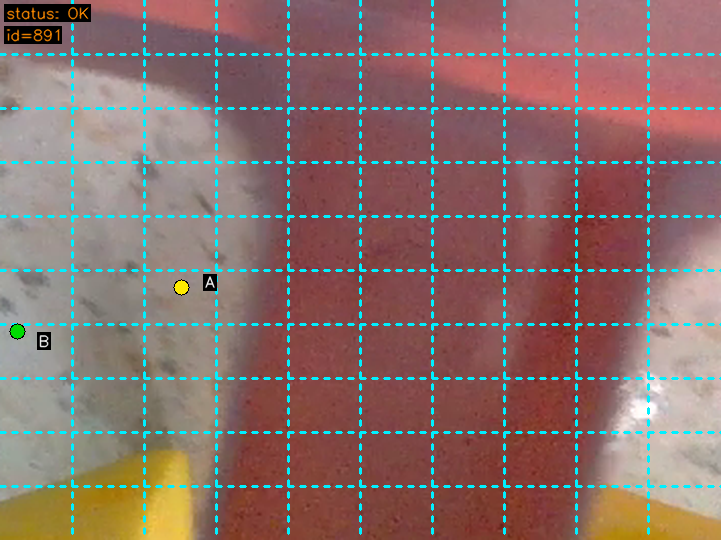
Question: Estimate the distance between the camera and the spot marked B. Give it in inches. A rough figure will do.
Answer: 4 inches.

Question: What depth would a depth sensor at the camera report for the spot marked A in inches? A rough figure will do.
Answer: 4 inches.

